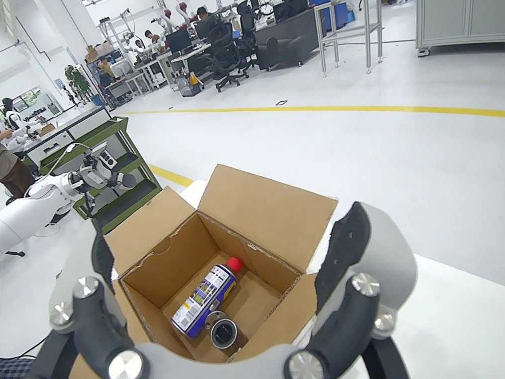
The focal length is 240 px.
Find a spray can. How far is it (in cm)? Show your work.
Pixel: (215, 287)
Edges: (180, 331), (236, 258)
Size in the image = sqrt((236 - 180)^2 + (331 - 258)^2) = 92 px
Actual size: about 19.3 cm
Depth = focal length * actual size / size in the image = 240 * 19.3 / 92 = 50.3 cm
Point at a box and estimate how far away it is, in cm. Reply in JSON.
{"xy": [268, 223], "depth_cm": 41.5}
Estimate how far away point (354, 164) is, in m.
1.67
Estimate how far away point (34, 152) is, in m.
1.72
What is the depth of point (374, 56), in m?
2.99
